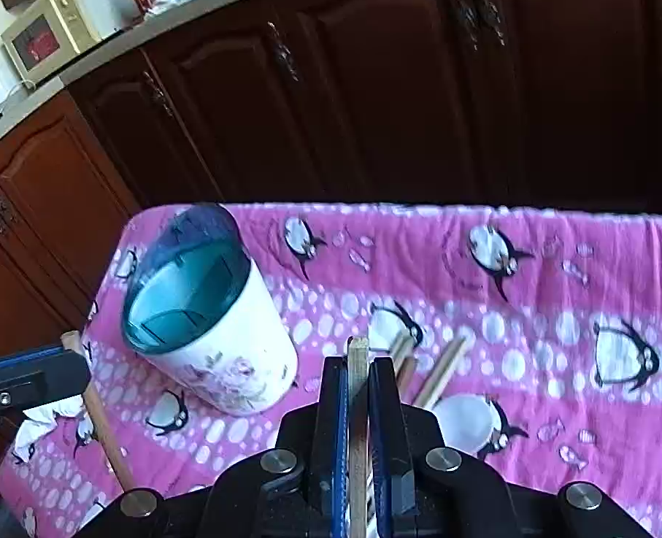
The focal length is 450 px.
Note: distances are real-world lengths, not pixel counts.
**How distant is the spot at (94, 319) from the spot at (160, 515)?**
My estimate is 56 cm.

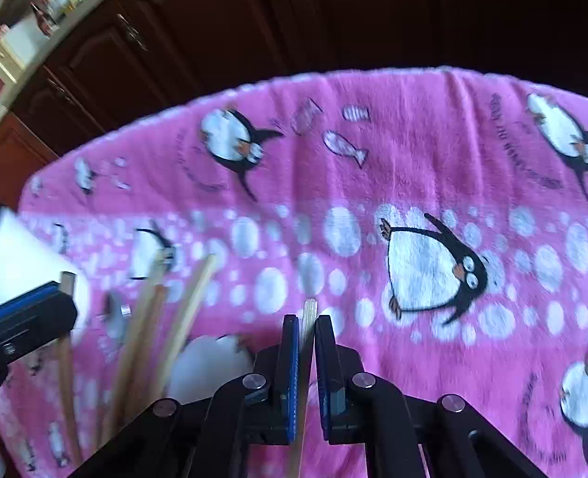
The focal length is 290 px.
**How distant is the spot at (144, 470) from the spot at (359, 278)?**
My estimate is 12 cm.

